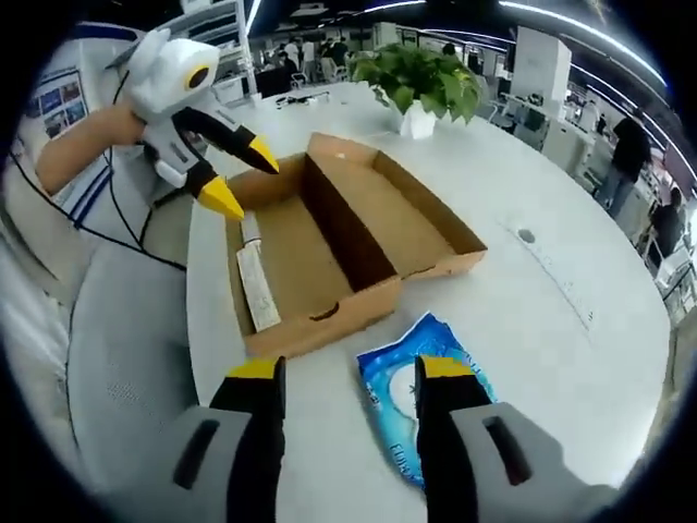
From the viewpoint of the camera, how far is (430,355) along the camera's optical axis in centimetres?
21.2

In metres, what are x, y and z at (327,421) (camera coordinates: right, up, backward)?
(-0.024, -0.174, -0.198)

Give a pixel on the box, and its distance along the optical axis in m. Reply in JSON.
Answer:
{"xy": [294, 262], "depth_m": 0.328}

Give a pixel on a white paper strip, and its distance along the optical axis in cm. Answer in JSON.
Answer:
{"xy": [258, 287], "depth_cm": 23.2}

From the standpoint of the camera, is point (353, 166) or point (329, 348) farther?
point (353, 166)

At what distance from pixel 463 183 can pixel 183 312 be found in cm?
60.2

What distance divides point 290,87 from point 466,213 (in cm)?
283.4

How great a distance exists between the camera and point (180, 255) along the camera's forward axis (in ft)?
4.614

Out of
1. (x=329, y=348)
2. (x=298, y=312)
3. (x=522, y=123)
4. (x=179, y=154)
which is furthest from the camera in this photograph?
(x=522, y=123)

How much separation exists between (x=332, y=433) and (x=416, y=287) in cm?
21.1

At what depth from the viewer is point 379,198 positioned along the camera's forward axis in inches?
14.34

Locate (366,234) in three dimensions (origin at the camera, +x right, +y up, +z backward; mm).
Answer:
(18, 24, -248)

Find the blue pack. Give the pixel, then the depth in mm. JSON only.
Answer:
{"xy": [399, 398], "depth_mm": 186}

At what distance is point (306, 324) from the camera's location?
0.626ft

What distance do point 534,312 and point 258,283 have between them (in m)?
0.378

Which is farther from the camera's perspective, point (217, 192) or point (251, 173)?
point (251, 173)

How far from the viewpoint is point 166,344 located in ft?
0.751

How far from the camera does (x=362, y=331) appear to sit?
26.3cm

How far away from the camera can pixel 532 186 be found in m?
0.457

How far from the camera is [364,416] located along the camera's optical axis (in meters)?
0.199
